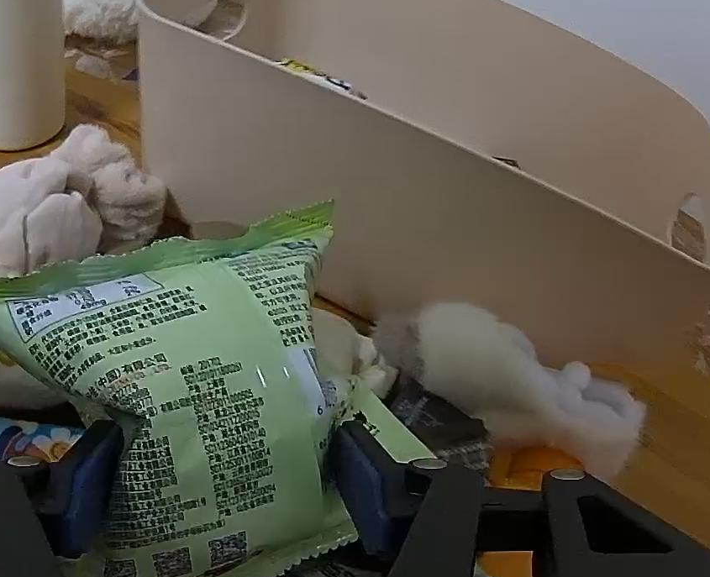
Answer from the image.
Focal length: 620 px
| the beige bin at [444, 172] depth estimate (cm) | 22 |
| the green snack bag at [199, 375] depth from viewpoint (cm) | 11 |
| deeper of the surface at [570, 509] and the surface at [675, 36] | surface at [675, 36] |
| the surface at [264, 466] depth (cm) | 12 |
| the surface at [440, 300] z distance from camera (cm) | 26 |
